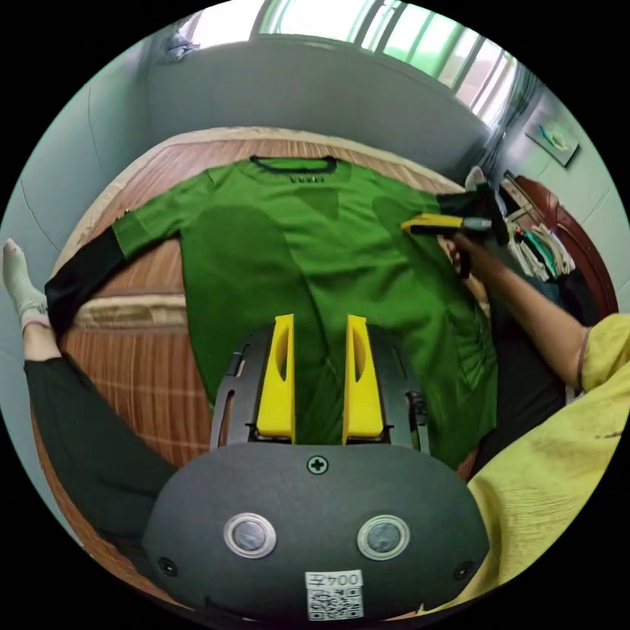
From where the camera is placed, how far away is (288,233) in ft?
0.939

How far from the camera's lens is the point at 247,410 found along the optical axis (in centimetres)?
6.5

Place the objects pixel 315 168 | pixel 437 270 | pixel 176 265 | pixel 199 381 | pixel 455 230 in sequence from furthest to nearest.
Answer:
1. pixel 315 168
2. pixel 437 270
3. pixel 455 230
4. pixel 176 265
5. pixel 199 381

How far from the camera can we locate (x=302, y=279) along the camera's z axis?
0.254 meters

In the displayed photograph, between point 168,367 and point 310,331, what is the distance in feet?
0.618

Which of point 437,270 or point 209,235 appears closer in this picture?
point 209,235

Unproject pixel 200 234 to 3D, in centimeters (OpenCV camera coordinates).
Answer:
(-19.3, -14.0, 25.0)

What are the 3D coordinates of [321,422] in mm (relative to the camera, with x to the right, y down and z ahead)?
(4, 117, 190)

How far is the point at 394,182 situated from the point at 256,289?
56.1 cm

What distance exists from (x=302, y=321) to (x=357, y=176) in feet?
1.583

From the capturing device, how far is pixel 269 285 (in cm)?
24.1

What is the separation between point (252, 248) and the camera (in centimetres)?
26.0

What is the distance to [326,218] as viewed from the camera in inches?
12.57

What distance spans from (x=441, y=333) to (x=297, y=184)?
421mm

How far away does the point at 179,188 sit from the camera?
0.935 feet

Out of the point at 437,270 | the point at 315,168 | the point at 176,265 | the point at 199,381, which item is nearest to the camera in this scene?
the point at 199,381

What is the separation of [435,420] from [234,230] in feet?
1.426

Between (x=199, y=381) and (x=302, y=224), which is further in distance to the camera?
(x=302, y=224)

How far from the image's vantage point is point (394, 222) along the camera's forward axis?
1.205ft

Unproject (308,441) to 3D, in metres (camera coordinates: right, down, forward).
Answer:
(-0.011, 0.136, 0.180)

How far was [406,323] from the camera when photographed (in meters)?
0.251
